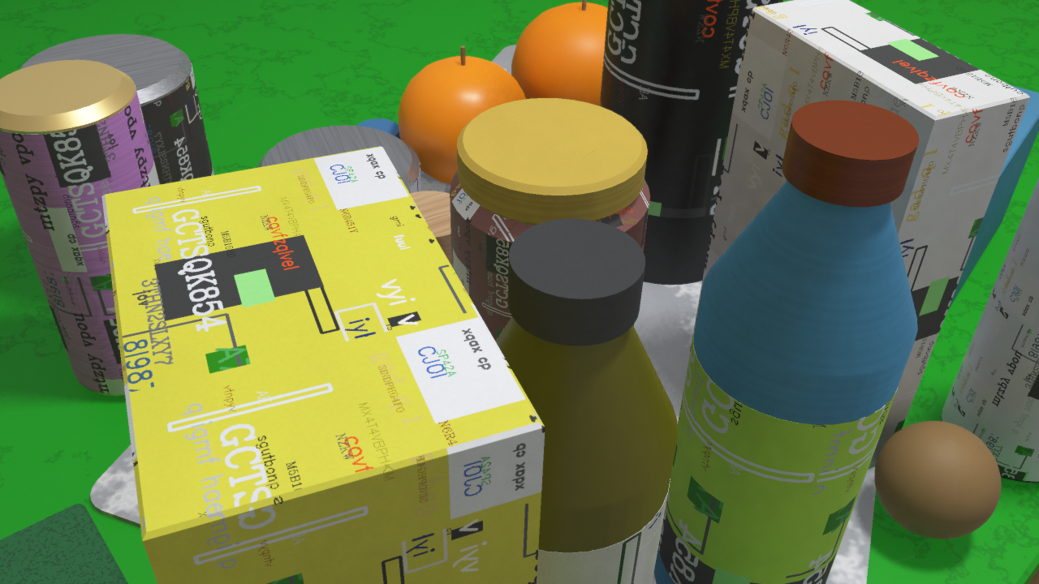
Quick one: depth of the bottle at (590, 401)?
a: 10 centimeters b: 5 centimeters c: 21 centimeters d: 2 centimeters
c: 21 centimeters
Depth to the point at (102, 10), please.
a: 74 centimeters b: 116 centimeters c: 47 centimeters d: 182 centimeters
a: 74 centimeters
The point at (561, 483) is it farther from camera than the ball at (937, 479)?
a: No b: Yes
a: No
Determine the distance from the can at (60, 189) to the ball at (937, 479).
a: 17 centimeters b: 33 centimeters
b: 33 centimeters
Depth estimate for the can at (60, 189), please.
a: 34 centimeters b: 22 centimeters
a: 34 centimeters
